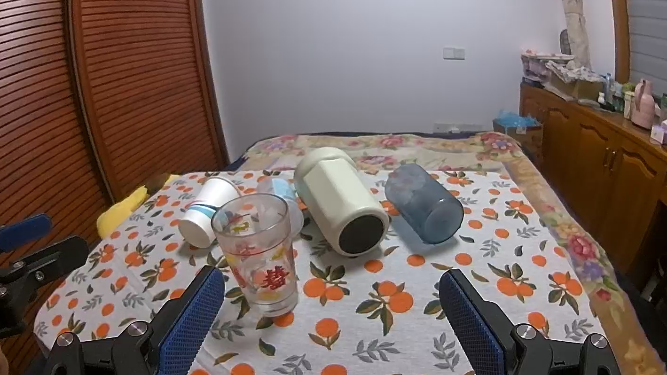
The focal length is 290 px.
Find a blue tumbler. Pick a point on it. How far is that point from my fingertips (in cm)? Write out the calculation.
Where the fingertips would meet: pixel (333, 269), depth ≈ 12.9 cm
Blue tumbler: pixel (432, 211), depth ≈ 30.3 cm
Forward = object depth − fingertip depth = 30.3 − 12.9 = 17.4 cm
Right of the fingertips ≈ 11.0 cm
Down from the fingertips ≈ -1.2 cm
Straight-line distance = √(forward² + right² + down²) = √(17.4² + 11.0² + (-1.2)²) = 20.6 cm
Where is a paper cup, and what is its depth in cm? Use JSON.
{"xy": [217, 190], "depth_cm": 37.3}
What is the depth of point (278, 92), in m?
2.24
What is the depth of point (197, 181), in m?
0.55
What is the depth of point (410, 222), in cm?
34.0
